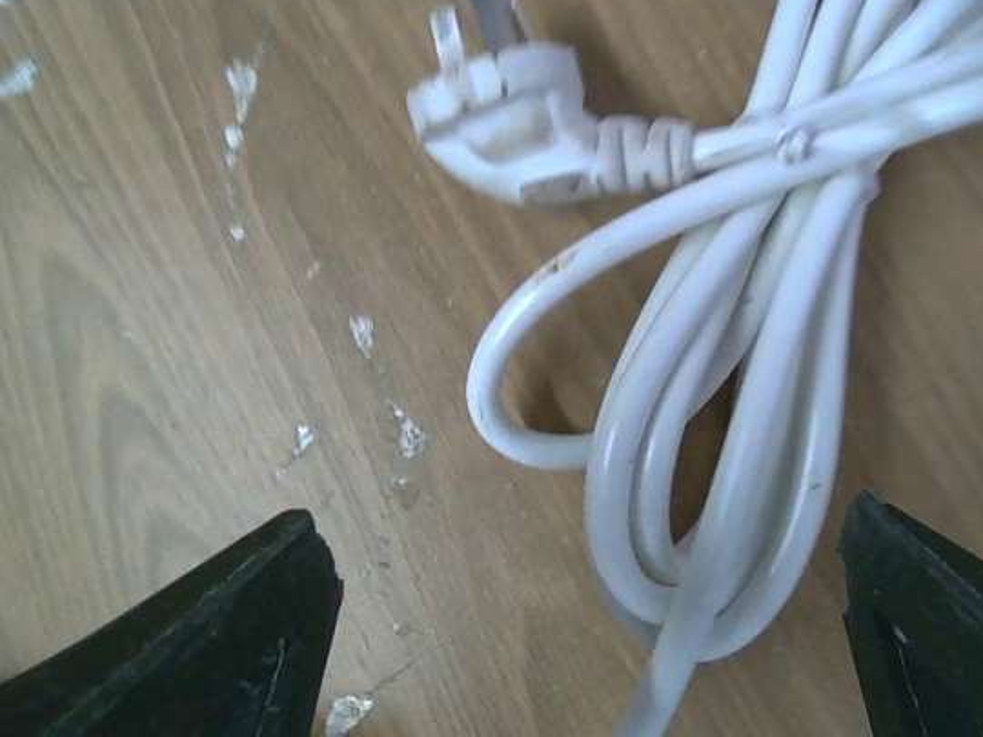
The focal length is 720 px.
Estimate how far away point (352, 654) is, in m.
0.15
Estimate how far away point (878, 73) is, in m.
0.13
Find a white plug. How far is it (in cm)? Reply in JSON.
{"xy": [503, 119], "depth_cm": 12.8}
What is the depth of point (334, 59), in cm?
16.6
